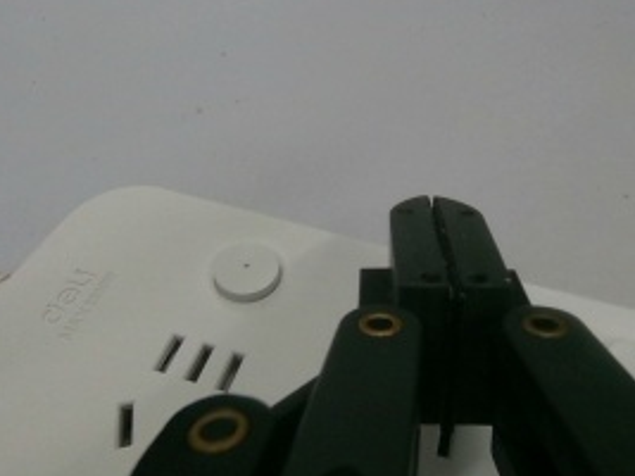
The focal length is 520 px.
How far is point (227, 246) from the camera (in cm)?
11.5
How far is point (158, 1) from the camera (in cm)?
23.8
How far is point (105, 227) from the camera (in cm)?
11.7
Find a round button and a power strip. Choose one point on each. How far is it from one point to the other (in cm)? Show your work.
Round button: pixel (246, 270), depth ≈ 11.1 cm
Power strip: pixel (177, 301), depth ≈ 10.6 cm
Difference in the image plane ≈ 1.4 cm
Depth difference = 11.1 − 10.6 = 0.5 cm
Distance = √(difference in the image plane² + depth difference²) = √(1.4² + 0.5²) = 1.5 cm
